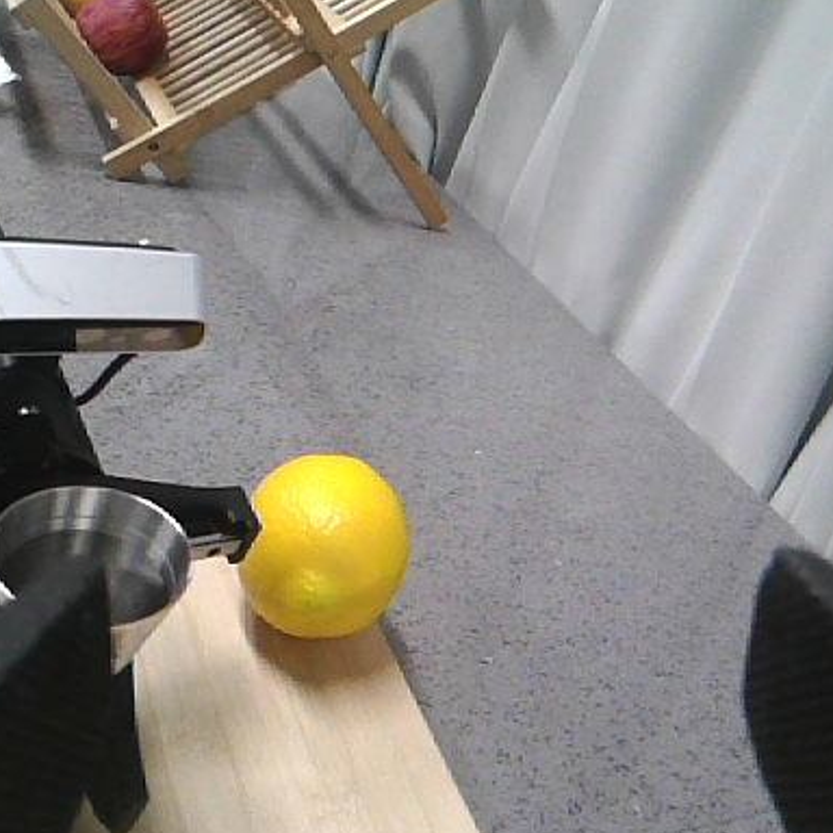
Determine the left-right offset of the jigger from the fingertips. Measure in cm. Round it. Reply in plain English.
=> About 10 centimetres to the left, I think.
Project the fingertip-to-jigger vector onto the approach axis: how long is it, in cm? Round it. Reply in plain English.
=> 14 centimetres ahead.
